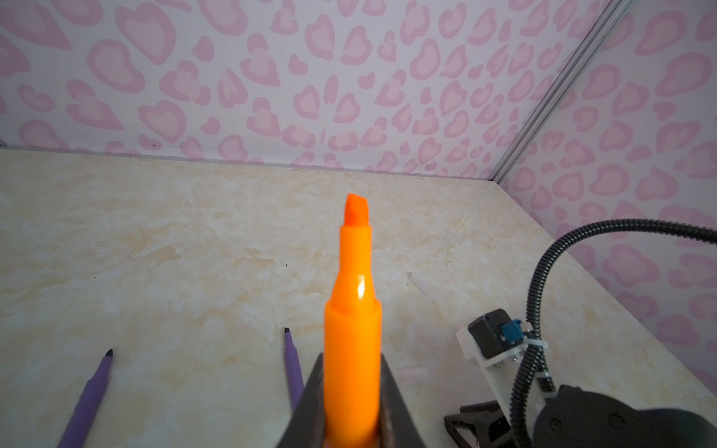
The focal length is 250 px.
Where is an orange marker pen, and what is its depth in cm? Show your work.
Location: (342, 314)
Opposite edges: (325, 320), (381, 322)
Apparent span = sqrt((381 - 325)^2 + (322 - 320)^2) = 56 px
True span: about 1.4 cm
Distance = focal length * true span / apparent span = 250 * 1.4 / 56 = 6.2 cm
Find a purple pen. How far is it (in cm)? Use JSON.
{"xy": [93, 392], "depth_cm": 22.4}
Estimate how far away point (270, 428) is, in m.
0.25
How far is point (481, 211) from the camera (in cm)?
64.8
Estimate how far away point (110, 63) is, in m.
0.40
